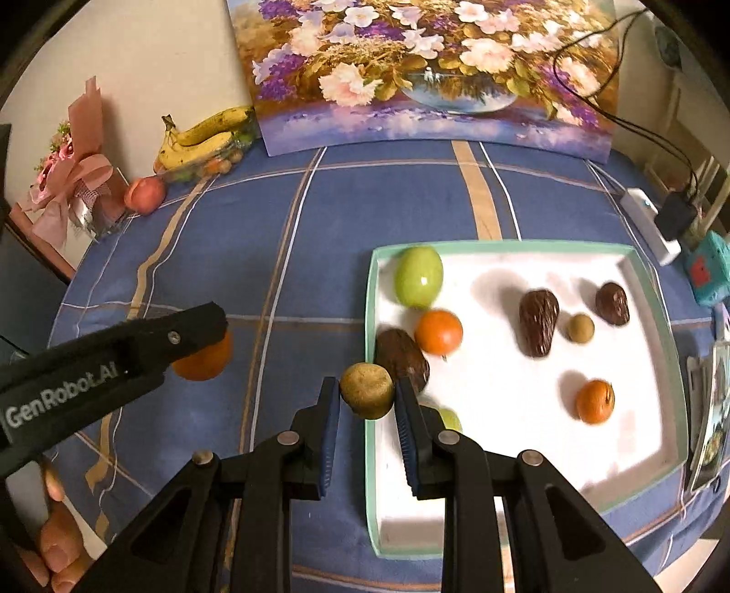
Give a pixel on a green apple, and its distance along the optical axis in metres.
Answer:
(419,276), 0.201 metres

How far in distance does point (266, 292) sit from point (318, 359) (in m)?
0.09

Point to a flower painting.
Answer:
(434, 69)

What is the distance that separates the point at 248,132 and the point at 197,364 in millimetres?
468

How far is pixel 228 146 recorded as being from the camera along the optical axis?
35.9 centimetres

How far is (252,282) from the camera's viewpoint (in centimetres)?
26.8

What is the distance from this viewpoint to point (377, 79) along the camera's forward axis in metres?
0.28

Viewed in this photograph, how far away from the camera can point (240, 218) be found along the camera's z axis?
1.044ft

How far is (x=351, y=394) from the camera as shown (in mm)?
113

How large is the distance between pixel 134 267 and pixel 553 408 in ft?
1.79

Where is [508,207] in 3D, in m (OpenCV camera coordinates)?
(0.157, -0.114, 0.258)

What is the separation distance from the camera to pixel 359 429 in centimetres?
19.1

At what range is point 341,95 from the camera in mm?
306

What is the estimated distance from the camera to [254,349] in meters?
0.23

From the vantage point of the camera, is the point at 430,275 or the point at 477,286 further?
the point at 477,286

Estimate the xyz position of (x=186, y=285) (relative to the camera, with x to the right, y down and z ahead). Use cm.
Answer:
(-21.1, -3.3, 28.4)

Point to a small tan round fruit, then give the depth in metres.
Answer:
[367,390], 0.111 metres

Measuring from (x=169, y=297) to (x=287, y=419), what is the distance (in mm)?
220

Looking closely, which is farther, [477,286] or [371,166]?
[371,166]

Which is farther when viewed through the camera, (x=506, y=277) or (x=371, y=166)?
(x=371, y=166)
